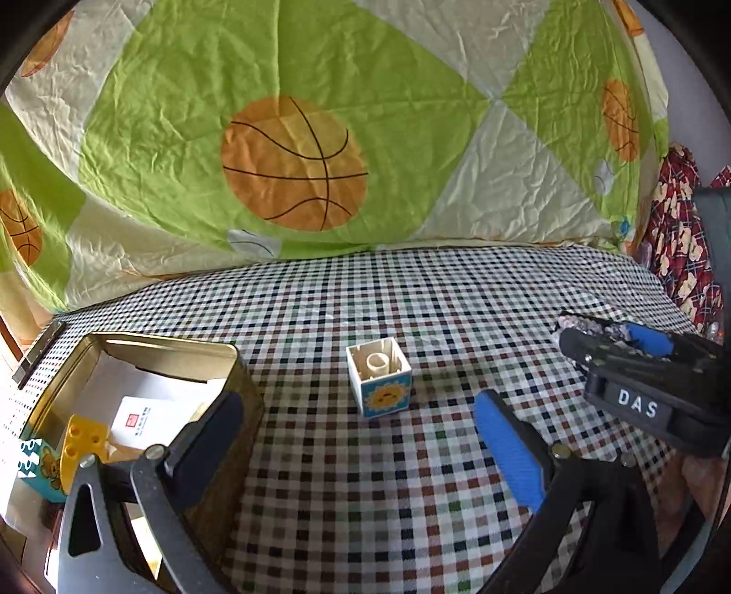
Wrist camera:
the depth at the surface at (x=398, y=298)? Roughly is fine.
11 inches.
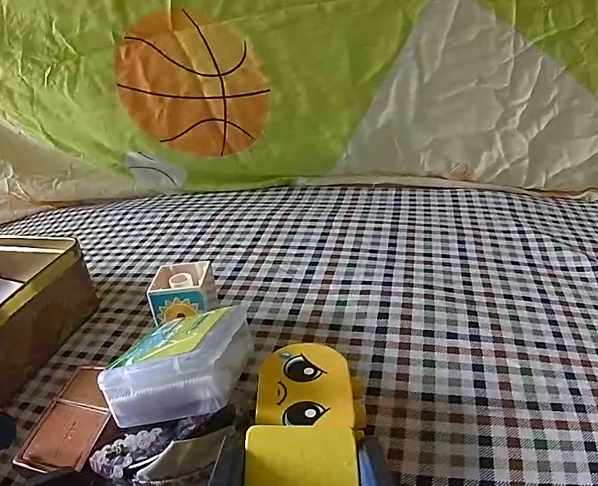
the depth at the surface at (x=327, y=54)? Roughly is fine.
15 inches.
